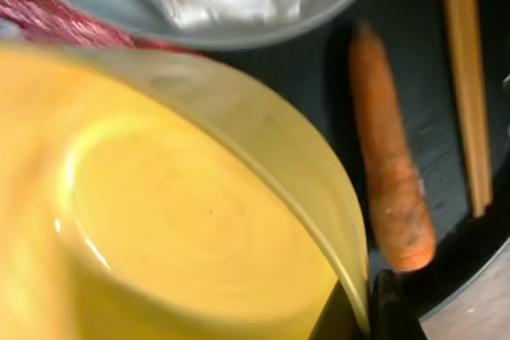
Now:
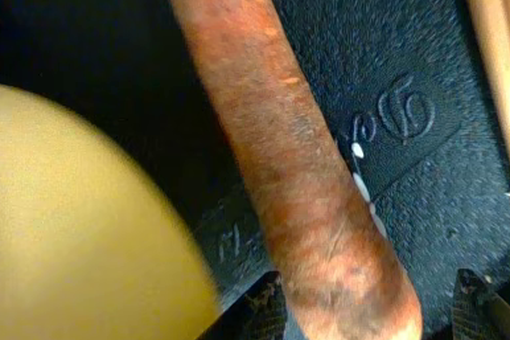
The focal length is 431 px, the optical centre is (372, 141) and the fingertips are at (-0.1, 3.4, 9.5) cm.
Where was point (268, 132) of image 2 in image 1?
[392, 138]
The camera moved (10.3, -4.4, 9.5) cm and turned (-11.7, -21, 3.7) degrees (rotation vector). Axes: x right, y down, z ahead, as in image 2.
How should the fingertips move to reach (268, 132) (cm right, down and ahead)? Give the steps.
In image 1: (392, 138)
Lens distortion: small
Corrected for the turn = (392, 138) rotated by (11.7, 21, -3.7) degrees = (561, 36)
Parallax in x = 561 - 268 = 293 px
Pixels from centre = 561 - 372 = 189 px
Depth = (focal length * move right - pixels from centre * move ahead) / parallax = (431 * 10.3 - 189 * 9.5) / 293 = (4439.3 - 1795.5) / 293 = 2643.8 / 293 = 9.0 cm
Right of the camera = (x - centre x) * depth / focal length = (268 - 372) * 9.0 / 431 = -2.2 cm
Down from the camera = (y - centre y) * depth / focal length = (132 - 141) * 9.0 / 431 = -0.2 cm
From the fingertips = (right, down, depth) - fingertips = (-2.2, -0.2, 9.0) - (-0.1, 3.4, 9.5) = (-2.1, -3.6, -0.5) cm
Would the fingertips close on that exact spot? no
